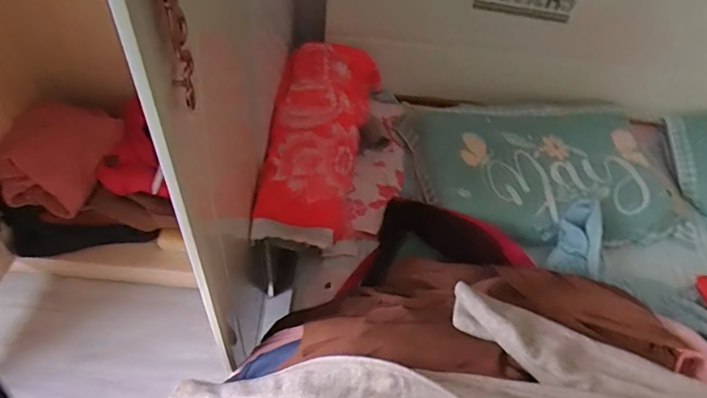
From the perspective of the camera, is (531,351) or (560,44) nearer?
(531,351)

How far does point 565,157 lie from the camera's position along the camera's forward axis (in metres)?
1.268

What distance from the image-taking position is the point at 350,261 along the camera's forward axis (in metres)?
1.163

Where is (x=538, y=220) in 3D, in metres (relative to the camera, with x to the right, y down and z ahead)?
(0.441, 0.051, 1.197)

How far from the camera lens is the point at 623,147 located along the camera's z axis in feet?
4.154

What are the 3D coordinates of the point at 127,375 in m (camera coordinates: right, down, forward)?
(-0.565, 0.442, 1.255)

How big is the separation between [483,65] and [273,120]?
641 mm

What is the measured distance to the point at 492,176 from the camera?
122.7 centimetres

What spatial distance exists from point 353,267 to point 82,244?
0.787 meters

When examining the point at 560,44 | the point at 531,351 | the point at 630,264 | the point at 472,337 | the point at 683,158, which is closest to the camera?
the point at 531,351

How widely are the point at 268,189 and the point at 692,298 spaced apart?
974 mm

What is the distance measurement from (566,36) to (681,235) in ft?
2.069

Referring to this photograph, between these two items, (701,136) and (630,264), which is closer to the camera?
(630,264)

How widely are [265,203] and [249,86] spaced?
0.240m

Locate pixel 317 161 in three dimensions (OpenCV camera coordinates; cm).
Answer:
(-7.8, -8.1, 108.3)

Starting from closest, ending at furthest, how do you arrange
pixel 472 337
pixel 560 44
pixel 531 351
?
pixel 531 351, pixel 472 337, pixel 560 44

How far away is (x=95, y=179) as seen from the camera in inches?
52.36

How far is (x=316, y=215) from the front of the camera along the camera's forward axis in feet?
3.567

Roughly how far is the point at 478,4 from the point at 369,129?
0.418 metres

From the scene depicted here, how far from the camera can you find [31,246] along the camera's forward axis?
135.8cm

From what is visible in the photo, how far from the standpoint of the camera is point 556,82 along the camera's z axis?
1.560 m

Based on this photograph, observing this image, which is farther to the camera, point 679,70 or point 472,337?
point 679,70

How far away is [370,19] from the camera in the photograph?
1.281 metres
